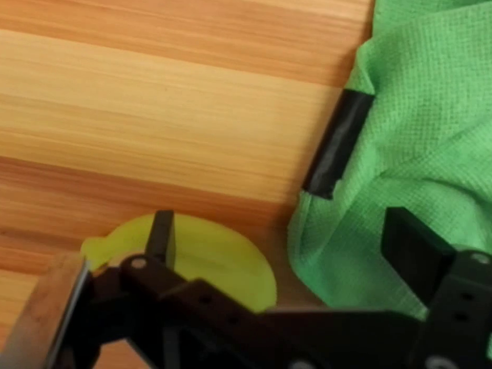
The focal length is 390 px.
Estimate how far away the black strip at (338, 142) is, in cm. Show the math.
Actual size: about 5.2 cm
Edges: (315, 195), (360, 92)
Size in the image = sqrt((360 - 315)^2 + (195 - 92)^2) = 112 px
Distance = focal length * actual size / size in the image = 390 * 5.2 / 112 = 18.1 cm
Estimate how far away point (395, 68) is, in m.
0.175
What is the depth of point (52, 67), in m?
0.189
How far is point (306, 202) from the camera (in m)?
0.186
